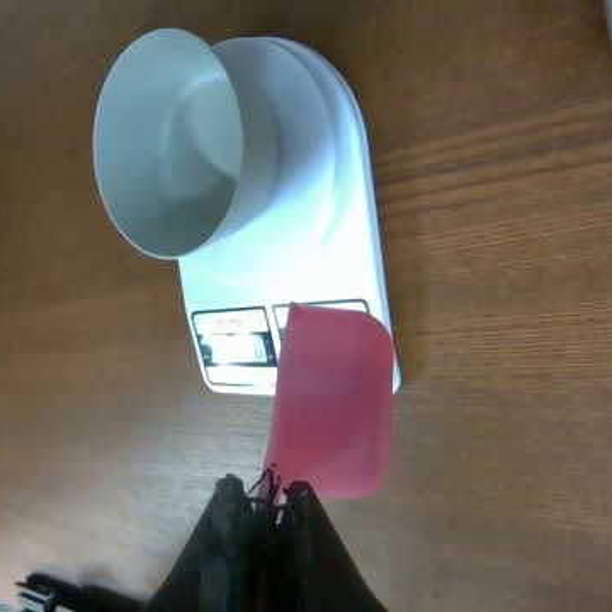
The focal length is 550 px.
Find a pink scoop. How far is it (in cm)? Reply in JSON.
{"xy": [327, 451], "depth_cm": 10.7}
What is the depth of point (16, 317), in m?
0.592
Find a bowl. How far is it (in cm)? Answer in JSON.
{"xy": [184, 133], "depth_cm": 34.6}
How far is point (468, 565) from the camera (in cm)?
32.1
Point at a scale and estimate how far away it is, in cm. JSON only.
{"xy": [301, 257], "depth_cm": 32.7}
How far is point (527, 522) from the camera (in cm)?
29.7
